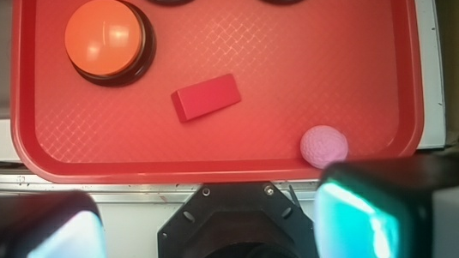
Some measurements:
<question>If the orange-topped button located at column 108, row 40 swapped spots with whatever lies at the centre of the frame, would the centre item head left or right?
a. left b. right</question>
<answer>a</answer>
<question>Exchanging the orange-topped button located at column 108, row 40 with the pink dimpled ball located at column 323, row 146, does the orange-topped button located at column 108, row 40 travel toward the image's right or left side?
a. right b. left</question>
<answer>a</answer>
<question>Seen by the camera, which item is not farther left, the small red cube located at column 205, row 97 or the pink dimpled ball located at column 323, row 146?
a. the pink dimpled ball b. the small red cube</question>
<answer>a</answer>
